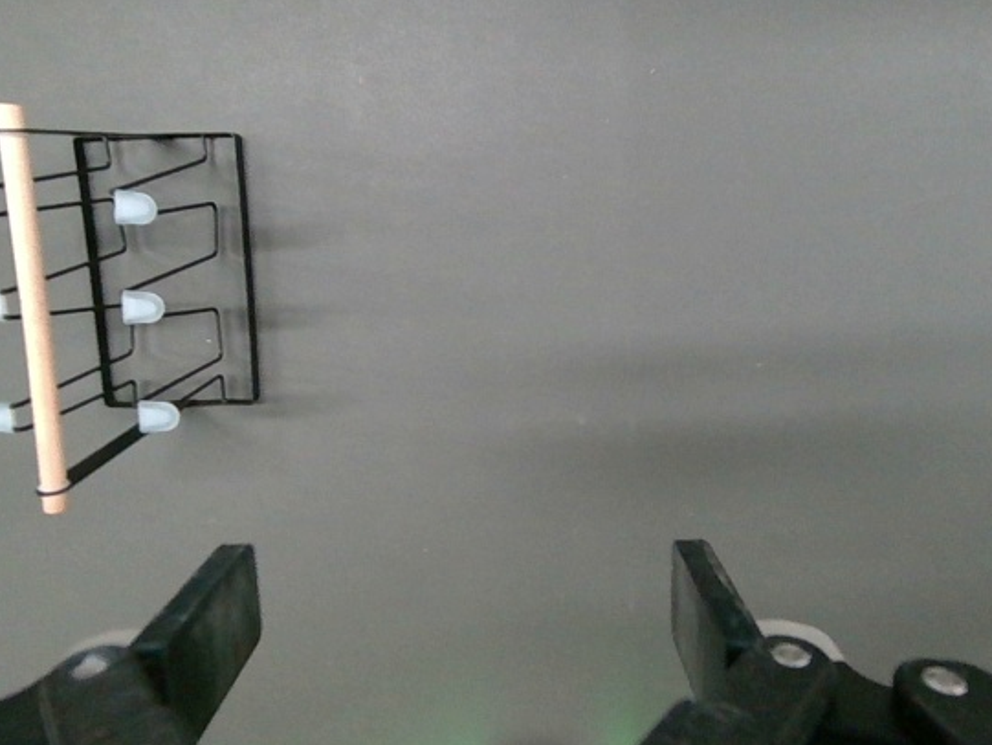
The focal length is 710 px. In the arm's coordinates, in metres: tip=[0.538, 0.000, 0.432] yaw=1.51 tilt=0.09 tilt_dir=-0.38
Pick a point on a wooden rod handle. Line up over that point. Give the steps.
Wooden rod handle: at (11, 118)
Spot straight below the gripper: (513, 306)
Gap right in the picture: about -0.279 m
Gap up in the picture: about 0.140 m
Picture right, in the arm's axes = (cos(yaw), sin(yaw)) = (cos(1.51), sin(1.51)) = (0.061, 0.998)
Picture up, in the arm's axes = (-sin(yaw), cos(yaw)) = (-0.998, 0.061)
Move = gap right * picture right + gap up * picture up = -0.279 * (0.061, 0.998) + 0.140 * (-0.998, 0.061) = (-0.157, -0.270) m
Goal = tip + move = (0.538, 0.000) + (-0.157, -0.270) = (0.381, -0.270) m
Distance to move = sqrt((-0.157)^2 + (-0.270)^2) = 0.312 m
Lined up before moving (within 0.02 m)? 0.312 >= 0.02, so no
